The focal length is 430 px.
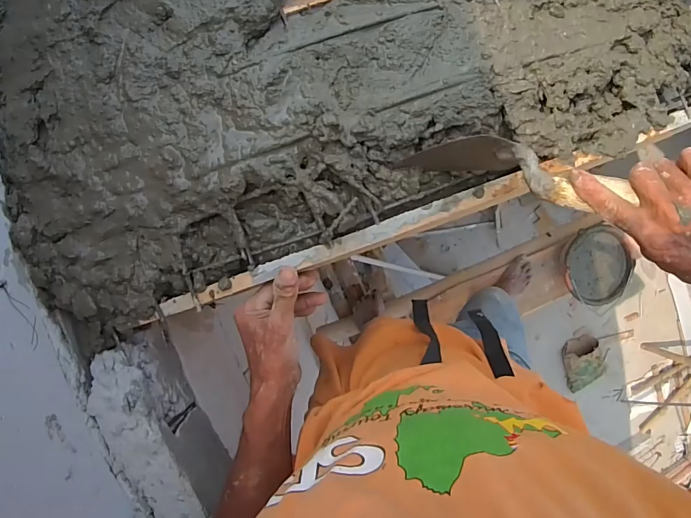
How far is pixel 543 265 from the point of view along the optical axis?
130.1 cm

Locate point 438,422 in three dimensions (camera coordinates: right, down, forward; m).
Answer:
(0.068, 0.126, 0.305)

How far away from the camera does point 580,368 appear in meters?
3.120

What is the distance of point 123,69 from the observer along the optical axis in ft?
1.251

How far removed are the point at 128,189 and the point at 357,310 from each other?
41.97 inches

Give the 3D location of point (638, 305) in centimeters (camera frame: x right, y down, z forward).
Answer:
(269.0, 51.6, 330.0)

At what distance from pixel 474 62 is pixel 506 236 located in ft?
9.960

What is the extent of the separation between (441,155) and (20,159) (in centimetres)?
47.1

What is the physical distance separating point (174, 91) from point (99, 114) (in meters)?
0.090

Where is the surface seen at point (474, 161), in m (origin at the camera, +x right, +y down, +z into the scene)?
(0.125, -0.093, 0.394)

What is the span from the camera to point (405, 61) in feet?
1.251

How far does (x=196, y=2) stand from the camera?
369 millimetres

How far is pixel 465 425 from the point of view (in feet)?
0.960

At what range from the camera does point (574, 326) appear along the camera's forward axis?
3370 mm

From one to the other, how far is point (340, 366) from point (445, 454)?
29.7cm

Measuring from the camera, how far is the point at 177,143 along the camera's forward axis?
38.9cm

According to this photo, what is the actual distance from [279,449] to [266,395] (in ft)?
0.212

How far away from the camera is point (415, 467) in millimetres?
257
